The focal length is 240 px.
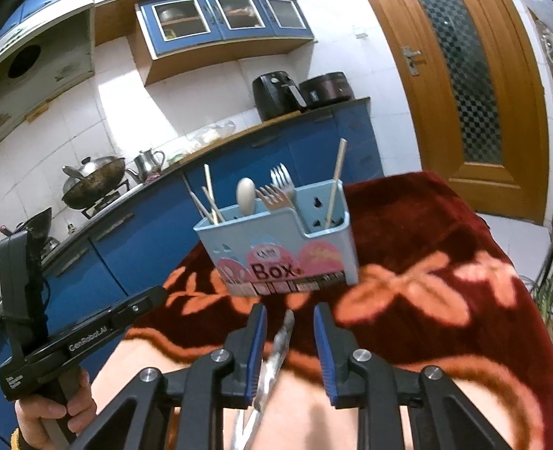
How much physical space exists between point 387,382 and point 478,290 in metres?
0.200

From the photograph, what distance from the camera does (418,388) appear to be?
5.6 centimetres

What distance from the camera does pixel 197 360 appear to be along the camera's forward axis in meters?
0.071

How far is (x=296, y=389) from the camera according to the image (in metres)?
0.170

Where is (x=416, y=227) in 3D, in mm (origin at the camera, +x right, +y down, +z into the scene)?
(197, -1, 300)

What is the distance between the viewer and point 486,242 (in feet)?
0.720

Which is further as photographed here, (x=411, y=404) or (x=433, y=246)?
(x=433, y=246)

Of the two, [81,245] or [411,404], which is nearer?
[411,404]

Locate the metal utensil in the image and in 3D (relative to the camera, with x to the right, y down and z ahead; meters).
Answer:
[278,348], at (0.001, 0.120, 0.215)

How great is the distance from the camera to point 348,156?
4.215 ft

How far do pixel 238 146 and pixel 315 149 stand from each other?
41.5 centimetres

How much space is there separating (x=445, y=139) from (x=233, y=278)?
4.599ft

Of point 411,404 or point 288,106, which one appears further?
point 288,106

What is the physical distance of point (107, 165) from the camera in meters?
0.708

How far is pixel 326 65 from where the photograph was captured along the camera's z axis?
4.555ft

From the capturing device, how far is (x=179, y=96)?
3.770 feet

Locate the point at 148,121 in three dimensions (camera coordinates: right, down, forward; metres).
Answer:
(-0.681, -0.565, 1.072)

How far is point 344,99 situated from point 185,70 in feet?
3.148
